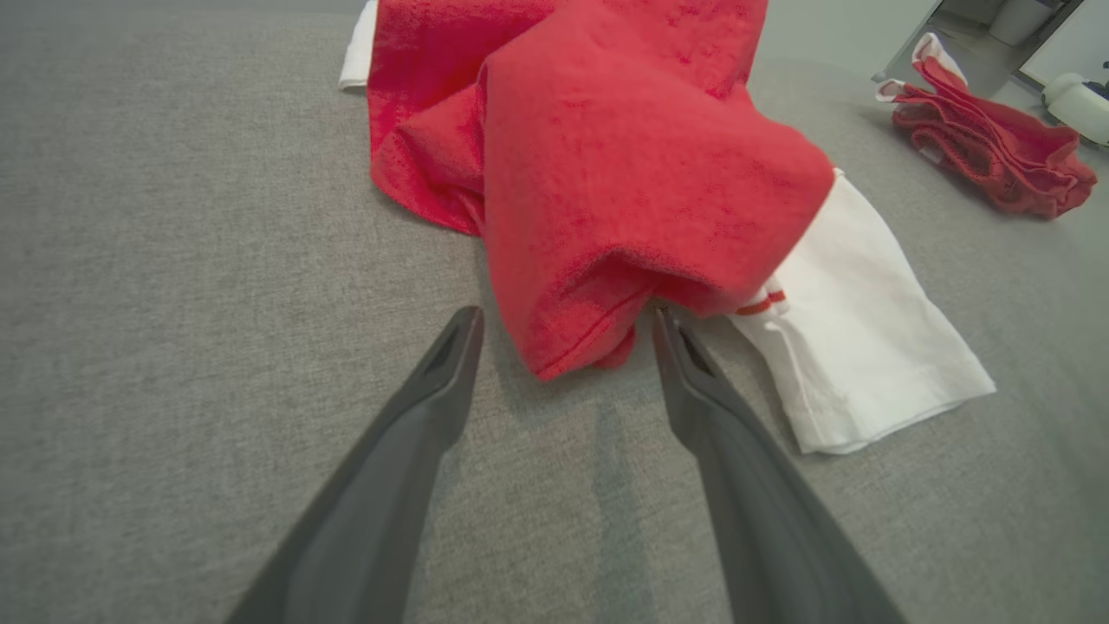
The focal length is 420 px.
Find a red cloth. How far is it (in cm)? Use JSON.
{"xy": [575, 139], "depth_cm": 10.3}
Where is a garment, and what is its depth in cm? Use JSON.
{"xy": [872, 362], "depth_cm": 16.6}
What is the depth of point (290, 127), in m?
0.175
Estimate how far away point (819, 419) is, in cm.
13.4
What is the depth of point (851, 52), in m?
0.919
